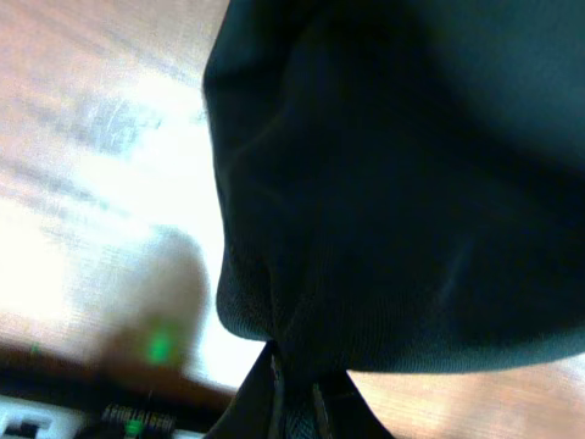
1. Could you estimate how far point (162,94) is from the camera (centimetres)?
Approx. 19.6 centimetres
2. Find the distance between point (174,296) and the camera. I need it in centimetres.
Approx. 24.6 centimetres
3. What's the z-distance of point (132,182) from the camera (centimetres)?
Approx. 21.3 centimetres
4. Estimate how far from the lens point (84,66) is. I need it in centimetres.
Approx. 18.8 centimetres
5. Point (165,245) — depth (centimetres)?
Approx. 23.1 centimetres
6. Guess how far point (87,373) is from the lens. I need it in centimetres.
Approx. 26.5 centimetres
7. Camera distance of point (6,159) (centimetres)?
Approx. 20.3 centimetres
